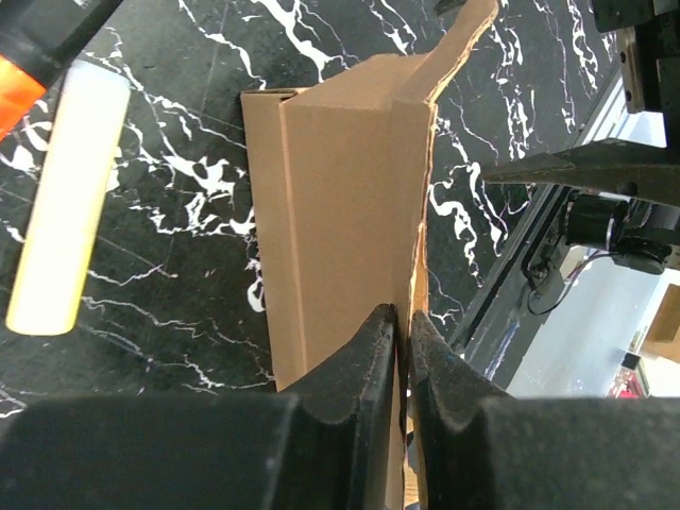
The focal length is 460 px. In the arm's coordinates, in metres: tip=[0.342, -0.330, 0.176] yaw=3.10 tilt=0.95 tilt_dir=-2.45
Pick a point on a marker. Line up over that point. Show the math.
Marker: pixel (26, 41)
Where the gripper would land: (200, 232)
Offset right in the picture: about -0.062 m
Offset up in the picture: about 0.089 m
Picture right, in the arm's axes = (cos(yaw), sin(yaw)) = (cos(3.10), sin(3.10)) = (-0.999, 0.042)
Picture up, in the arm's axes = (-sin(yaw), cos(yaw)) = (-0.042, -0.999)
Move = offset right * picture right + offset up * picture up = -0.062 * (-0.999, 0.042) + 0.089 * (-0.042, -0.999) = (0.058, -0.092) m
Goal = tip + move = (0.342, -0.330) + (0.058, -0.092) = (0.400, -0.422) m
Distance to move = sqrt(0.058^2 + (-0.092)^2) = 0.109 m
Lined up before the move (within 0.02 m)? 0.109 >= 0.02, so no
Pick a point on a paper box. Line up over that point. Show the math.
Paper box: pixel (341, 133)
Where the gripper would land: (200, 232)
Offset right in the picture: about 0.018 m
Offset up in the picture: about 0.055 m
Picture right, in the arm's axes = (cos(yaw), sin(yaw)) = (cos(3.10), sin(3.10)) = (-0.999, 0.042)
Picture up, in the arm's axes = (-sin(yaw), cos(yaw)) = (-0.042, -0.999)
Move = offset right * picture right + offset up * picture up = 0.018 * (-0.999, 0.042) + 0.055 * (-0.042, -0.999) = (-0.020, -0.054) m
Goal = tip + move = (0.342, -0.330) + (-0.020, -0.054) = (0.322, -0.384) m
Distance to move = sqrt((-0.020)^2 + (-0.054)^2) = 0.058 m
Lined up before the move (within 0.02 m)? 0.058 >= 0.02, so no
